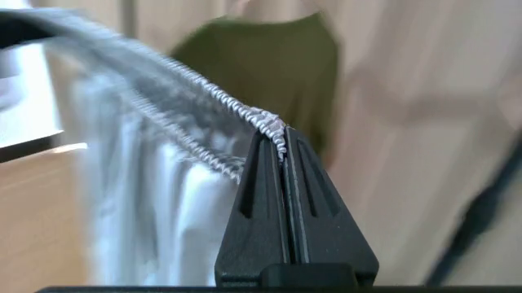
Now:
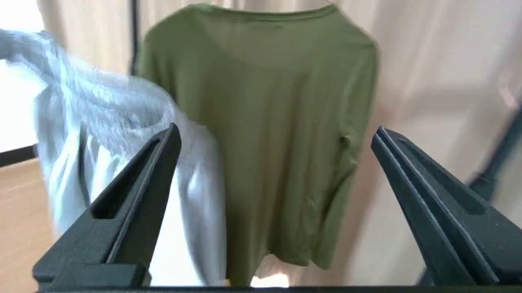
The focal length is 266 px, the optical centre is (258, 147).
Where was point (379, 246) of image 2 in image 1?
[378, 244]
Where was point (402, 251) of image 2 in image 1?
[401, 249]
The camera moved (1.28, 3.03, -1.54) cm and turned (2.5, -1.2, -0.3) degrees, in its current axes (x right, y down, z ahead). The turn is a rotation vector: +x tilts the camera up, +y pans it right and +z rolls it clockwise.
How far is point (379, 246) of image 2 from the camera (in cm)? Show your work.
Same point in image 1: (378, 244)
Lens distortion: small
Without the rotation = (378, 244) rotated by (-2.5, 1.2, 0.3) degrees = (386, 259)
Disparity in y = 259 - 246 = 13 px
Pixels from centre = 259 - 147 = 112 px
Depth = (focal length * move down - pixels from centre * move ahead) / disparity = (266 * 3.03 - 112 * (-1.54)) / 13 = (805.98 - (-172.48)) / 13 = 978.46 / 13 = 75.3 cm
